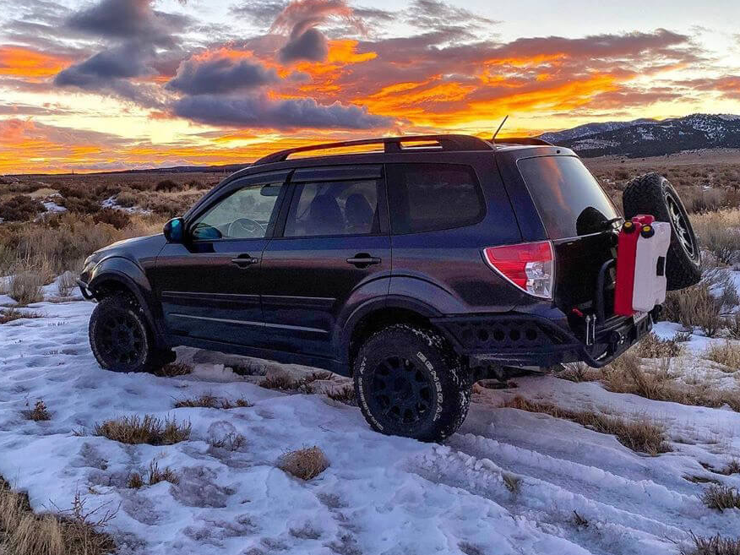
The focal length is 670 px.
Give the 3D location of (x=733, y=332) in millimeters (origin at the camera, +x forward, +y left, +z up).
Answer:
(7557, -4054, -609)

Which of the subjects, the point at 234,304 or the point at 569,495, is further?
the point at 234,304

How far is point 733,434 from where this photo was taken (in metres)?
4.85

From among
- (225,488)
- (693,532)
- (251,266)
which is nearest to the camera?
(693,532)

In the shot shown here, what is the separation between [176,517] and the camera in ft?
12.5

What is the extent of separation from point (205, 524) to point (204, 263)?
263cm

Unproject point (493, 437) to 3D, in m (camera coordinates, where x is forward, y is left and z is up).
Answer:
(4.91, -0.89, -1.15)

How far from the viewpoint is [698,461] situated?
442cm

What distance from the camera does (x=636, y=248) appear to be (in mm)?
4361

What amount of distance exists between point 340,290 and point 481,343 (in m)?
1.17

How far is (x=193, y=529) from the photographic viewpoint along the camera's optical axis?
3661mm

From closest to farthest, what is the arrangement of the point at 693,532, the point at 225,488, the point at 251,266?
the point at 693,532
the point at 225,488
the point at 251,266

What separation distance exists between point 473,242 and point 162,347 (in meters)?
3.48

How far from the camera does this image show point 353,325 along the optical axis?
4.89 meters

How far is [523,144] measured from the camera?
16.2 ft

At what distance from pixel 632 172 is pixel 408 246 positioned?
44440mm

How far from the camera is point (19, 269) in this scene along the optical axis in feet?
38.7

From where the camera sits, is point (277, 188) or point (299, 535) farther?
point (277, 188)

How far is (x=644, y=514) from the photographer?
12.5 ft

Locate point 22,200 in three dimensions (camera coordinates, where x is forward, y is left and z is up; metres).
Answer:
(27.92, 14.53, 3.22)

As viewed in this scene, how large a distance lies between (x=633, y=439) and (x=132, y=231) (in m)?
13.9

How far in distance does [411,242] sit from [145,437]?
235 cm

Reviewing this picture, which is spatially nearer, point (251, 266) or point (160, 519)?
point (160, 519)
